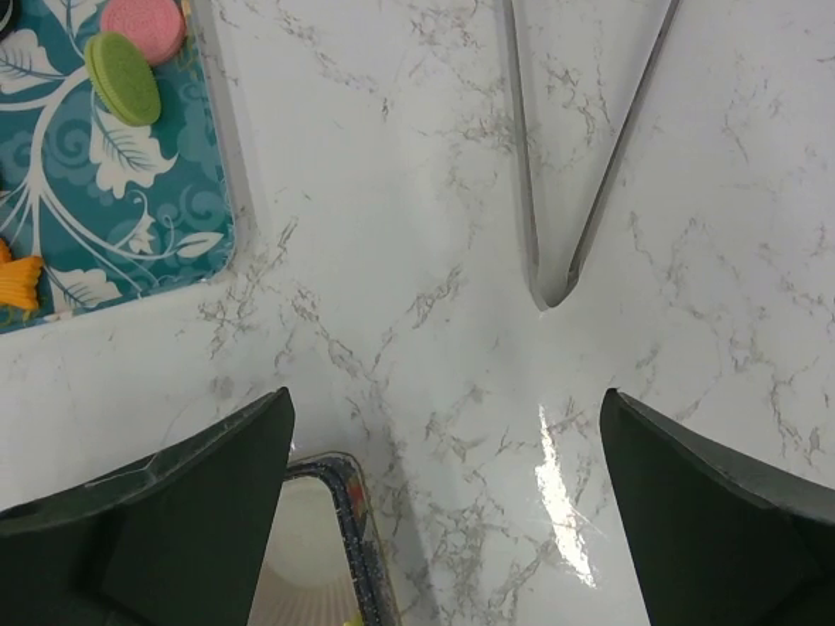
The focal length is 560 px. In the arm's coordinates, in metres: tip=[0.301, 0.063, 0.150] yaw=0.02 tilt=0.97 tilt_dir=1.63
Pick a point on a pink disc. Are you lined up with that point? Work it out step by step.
Pink disc: pixel (146, 16)
Spot straight below the gripper: (459, 398)
Gap right in the image ≈ -0.169 m
Gap up in the image ≈ 0.206 m
Image right, in the arm's axes = (cos(yaw), sin(yaw)) = (cos(0.02), sin(0.02)) = (1.000, 0.020)
Image up, in the arm's axes = (-sin(yaw), cos(yaw)) = (-0.020, 1.000)
Move = gap right × image right + gap up × image up = -0.169 × (1.000, 0.020) + 0.206 × (-0.020, 1.000) = (-0.173, 0.203) m
Target = tip + move = (0.301, 0.063) + (-0.173, 0.203) = (0.128, 0.266) m
Distance to move = √((-0.173)² + 0.203²) = 0.267 m
Lined up (within 0.02 m)? 0.267 ≥ 0.02, so no
